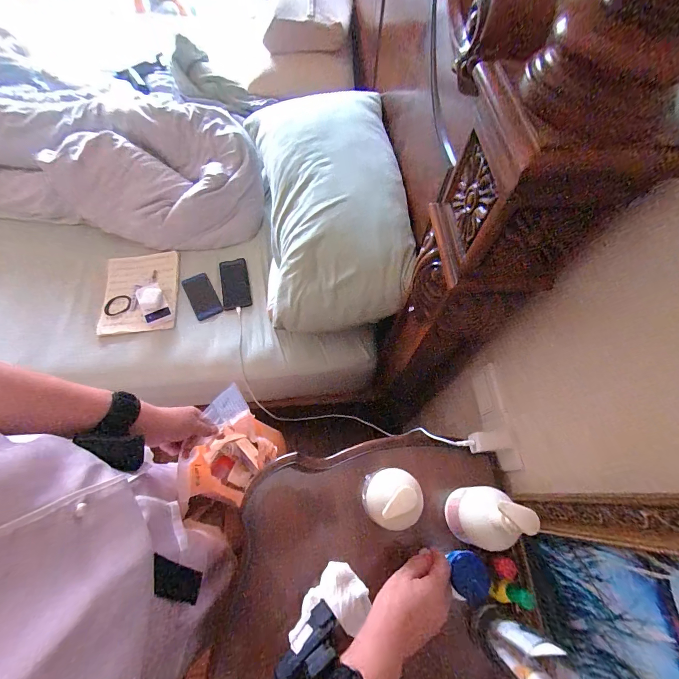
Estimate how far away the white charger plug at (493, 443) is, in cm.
52.4
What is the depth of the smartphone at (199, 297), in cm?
90.5
